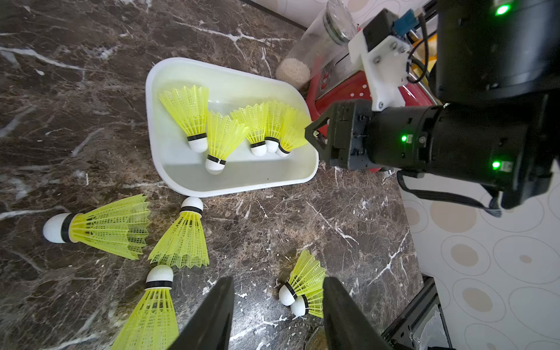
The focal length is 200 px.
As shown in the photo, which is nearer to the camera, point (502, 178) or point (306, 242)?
point (502, 178)

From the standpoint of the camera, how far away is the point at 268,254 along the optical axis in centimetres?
31.9

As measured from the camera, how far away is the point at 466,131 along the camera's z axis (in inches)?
5.39

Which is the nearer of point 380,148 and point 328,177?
point 380,148

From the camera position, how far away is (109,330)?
0.201 meters

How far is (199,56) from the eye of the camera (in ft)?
1.066

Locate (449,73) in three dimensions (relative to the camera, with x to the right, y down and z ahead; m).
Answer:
(0.107, -0.059, 0.121)

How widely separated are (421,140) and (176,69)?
272 millimetres

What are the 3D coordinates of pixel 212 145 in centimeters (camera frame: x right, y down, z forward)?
(-9.0, -3.8, 27.2)

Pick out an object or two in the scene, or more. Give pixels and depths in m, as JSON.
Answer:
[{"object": "marble tabletop", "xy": [318, 211], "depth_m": 0.401}]

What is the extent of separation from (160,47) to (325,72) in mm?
306

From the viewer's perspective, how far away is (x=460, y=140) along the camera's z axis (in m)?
0.140

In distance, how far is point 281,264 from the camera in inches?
12.91

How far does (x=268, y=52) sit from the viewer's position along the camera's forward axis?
41.9 cm

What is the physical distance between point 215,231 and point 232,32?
13.61 inches

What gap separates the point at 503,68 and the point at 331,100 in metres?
0.287

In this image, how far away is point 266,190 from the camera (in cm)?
34.3
